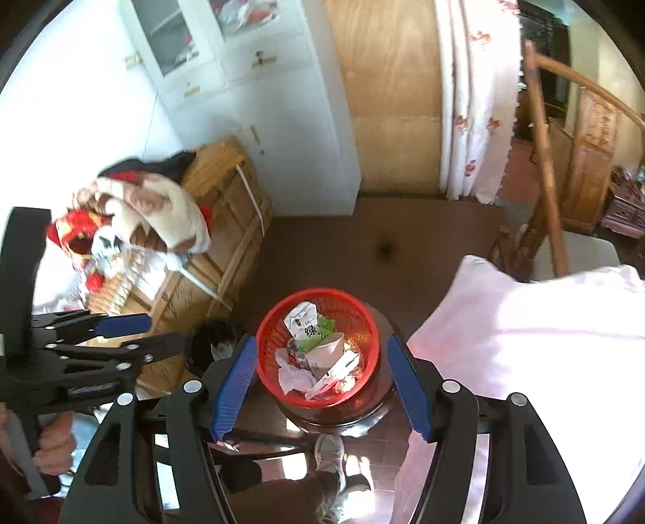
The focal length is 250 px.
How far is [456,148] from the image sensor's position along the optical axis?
45.78 inches

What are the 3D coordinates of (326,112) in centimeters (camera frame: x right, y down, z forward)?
(1.0, -66.9, 87.0)

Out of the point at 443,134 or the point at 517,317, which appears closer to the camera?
the point at 517,317

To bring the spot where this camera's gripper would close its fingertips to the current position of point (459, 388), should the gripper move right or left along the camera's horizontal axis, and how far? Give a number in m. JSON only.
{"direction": "right", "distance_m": 0.046}

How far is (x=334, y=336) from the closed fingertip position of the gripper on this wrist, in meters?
0.32

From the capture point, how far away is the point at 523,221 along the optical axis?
114.9 cm

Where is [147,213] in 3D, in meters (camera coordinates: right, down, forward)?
(-0.498, -0.174, 0.555)

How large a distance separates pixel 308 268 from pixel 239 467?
36.95 inches

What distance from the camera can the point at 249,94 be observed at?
32.35 inches

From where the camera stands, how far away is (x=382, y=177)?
1.50 m

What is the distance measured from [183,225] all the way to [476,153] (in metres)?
1.56

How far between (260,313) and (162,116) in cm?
115.9

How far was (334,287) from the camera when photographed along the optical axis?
3.673ft

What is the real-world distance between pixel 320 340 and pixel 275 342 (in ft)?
0.30

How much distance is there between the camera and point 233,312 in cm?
113.9

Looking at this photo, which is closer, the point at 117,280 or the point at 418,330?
the point at 418,330

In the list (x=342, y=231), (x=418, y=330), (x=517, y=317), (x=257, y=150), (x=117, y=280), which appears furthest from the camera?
(x=342, y=231)

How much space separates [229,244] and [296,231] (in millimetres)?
419

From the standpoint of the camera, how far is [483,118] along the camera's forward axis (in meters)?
0.97

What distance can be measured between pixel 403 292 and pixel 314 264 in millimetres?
450

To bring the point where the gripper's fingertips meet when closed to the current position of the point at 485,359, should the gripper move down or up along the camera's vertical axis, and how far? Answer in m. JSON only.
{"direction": "down", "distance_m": 0.026}

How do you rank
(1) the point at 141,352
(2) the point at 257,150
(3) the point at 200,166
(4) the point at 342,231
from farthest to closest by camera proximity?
(4) the point at 342,231
(2) the point at 257,150
(3) the point at 200,166
(1) the point at 141,352

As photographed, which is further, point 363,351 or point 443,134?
point 443,134

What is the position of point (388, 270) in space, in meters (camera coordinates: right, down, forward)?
(0.293, -0.019, 1.120)

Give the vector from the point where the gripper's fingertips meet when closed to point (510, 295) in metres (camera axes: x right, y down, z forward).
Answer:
(0.151, -0.019, 0.032)

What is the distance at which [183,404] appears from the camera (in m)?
0.06

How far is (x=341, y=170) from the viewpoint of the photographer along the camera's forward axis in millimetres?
1119
